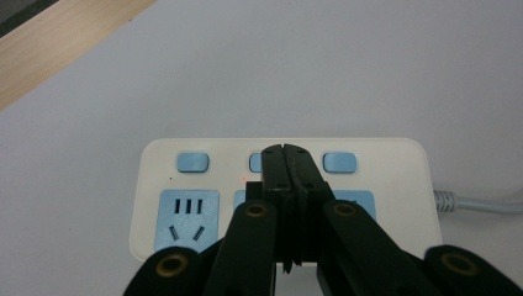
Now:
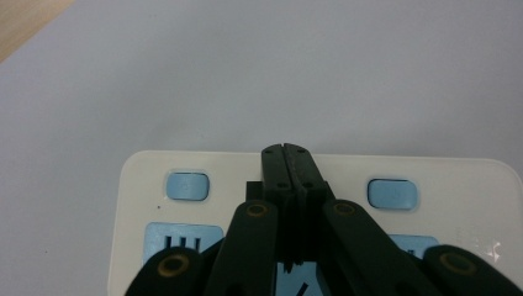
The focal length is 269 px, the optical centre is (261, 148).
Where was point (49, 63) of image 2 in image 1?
[77, 83]
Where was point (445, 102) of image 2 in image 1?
[380, 107]
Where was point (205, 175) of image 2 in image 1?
[206, 154]
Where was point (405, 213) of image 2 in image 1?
[350, 176]
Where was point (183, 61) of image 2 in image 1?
[185, 81]
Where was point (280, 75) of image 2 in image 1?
[259, 90]
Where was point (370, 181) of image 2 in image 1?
[324, 155]
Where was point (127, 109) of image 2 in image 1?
[140, 116]
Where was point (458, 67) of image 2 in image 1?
[386, 83]
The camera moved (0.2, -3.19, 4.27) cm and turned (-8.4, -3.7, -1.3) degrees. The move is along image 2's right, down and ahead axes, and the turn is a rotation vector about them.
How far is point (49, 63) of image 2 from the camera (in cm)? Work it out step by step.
Match in image 1: (77, 83)
Lens distortion: small
Without the rotation = (77, 83) rotated by (8.4, 3.7, 1.3) degrees = (95, 39)
Disparity in x = 95 - 49 = 46 px
Pixels from centre = 95 - 261 = -166 px
Depth = (focal length * move right - pixels from centre * move ahead) / disparity = (269 * 0.2 - (-166) * 4.27) / 46 = (53.8 - (-708.82)) / 46 = 762.62 / 46 = 16.6 cm
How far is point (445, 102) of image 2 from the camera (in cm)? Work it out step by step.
Match in image 1: (380, 107)
Lens distortion: small
Without the rotation = (380, 107) rotated by (8.4, 3.7, 1.3) degrees = (407, 67)
Disparity in x = 407 - 445 = -38 px
Pixels from centre = 407 - 261 = 146 px
Depth = (focal length * move right - pixels from centre * move ahead) / disparity = (269 * 0.2 - 146 * 4.27) / (-38) = (53.8 - 623.42) / (-38) = -569.62 / (-38) = 15.0 cm
